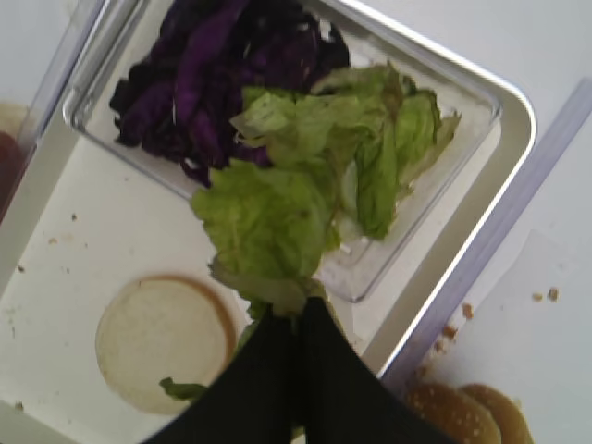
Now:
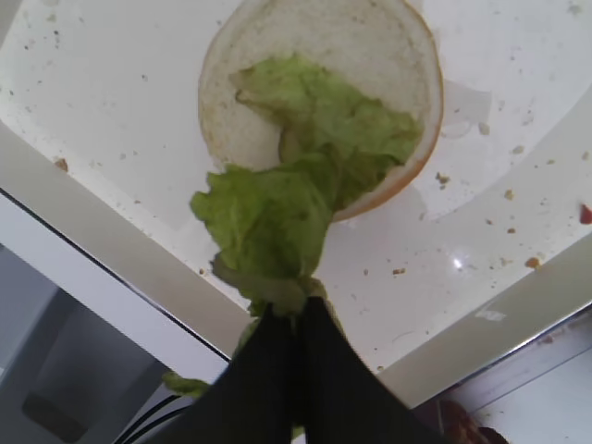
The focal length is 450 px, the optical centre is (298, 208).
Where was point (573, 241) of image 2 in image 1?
hidden
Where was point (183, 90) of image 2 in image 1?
[90, 350]
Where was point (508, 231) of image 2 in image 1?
hidden
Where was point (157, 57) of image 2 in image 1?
[73, 335]
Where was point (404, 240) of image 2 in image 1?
hidden
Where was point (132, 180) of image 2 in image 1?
[65, 413]
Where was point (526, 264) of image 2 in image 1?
hidden
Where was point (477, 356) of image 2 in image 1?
out of view
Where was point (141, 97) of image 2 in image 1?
[65, 360]
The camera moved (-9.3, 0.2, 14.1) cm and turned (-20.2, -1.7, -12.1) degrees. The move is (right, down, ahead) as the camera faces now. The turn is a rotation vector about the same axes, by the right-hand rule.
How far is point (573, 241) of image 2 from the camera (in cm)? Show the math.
Match in image 1: hidden, so can't triangulate
Depth by eye ≈ 18.9 cm
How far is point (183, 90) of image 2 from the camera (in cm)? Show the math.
Match in image 1: (90, 350)
Lens distortion: small
With the camera's turn undone = (90, 350) rotated by (20.2, 1.7, 12.1) degrees = (104, 144)
Shift in x = 104 - 183 = -79 px
Pixels from centre = 104 - 298 = -194 px
Depth = (focal length × move right - pixels from centre × move ahead) / shift = (450 × (-9.3) - (-194) × 14.1) / (-79) = (-4185 - (-2735.4)) / (-79) = -1449.6 / (-79) = 18.3 cm
